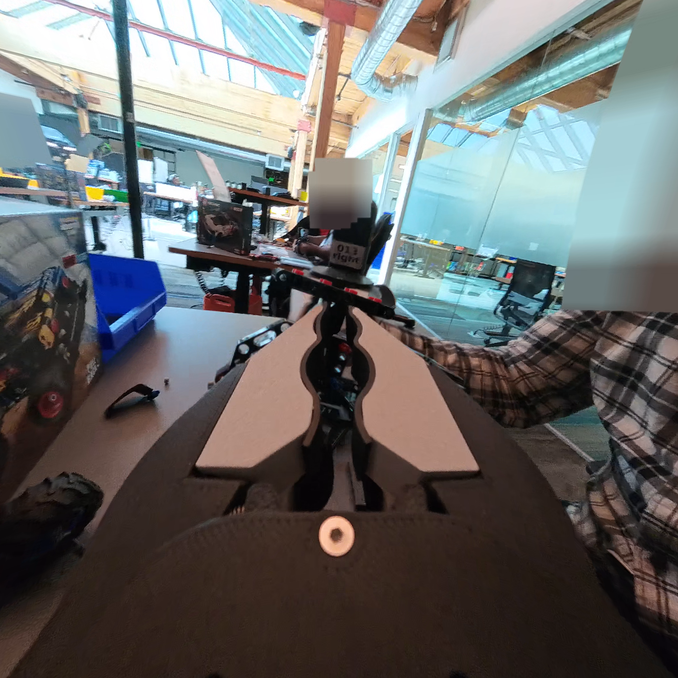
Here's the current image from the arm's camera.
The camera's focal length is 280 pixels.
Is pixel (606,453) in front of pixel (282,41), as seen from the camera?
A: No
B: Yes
B
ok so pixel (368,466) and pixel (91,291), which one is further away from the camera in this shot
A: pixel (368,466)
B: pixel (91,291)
B
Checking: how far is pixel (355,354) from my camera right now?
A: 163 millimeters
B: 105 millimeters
B
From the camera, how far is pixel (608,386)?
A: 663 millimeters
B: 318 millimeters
B
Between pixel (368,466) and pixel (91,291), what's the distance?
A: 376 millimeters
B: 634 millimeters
A
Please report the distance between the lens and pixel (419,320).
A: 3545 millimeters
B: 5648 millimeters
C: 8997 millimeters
A
